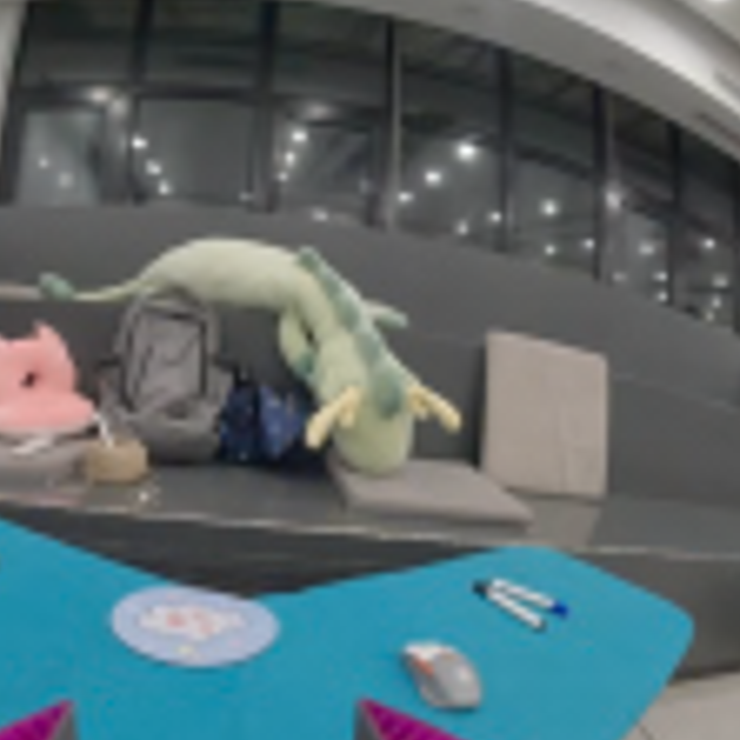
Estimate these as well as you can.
Q: How far off is pixel column 536, row 456 from the pale round disc located at column 196, row 630? (in cm) Format: JSON
A: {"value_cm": 134}
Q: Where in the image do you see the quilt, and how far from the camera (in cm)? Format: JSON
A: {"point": null, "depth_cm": null}
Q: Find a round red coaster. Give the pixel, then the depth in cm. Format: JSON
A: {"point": null, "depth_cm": null}
Q: Point to the small grey-white computer mouse. Format: JSON
A: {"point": [450, 670]}
Q: Locate a long green plush animal with one point. Format: JSON
A: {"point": [230, 276]}
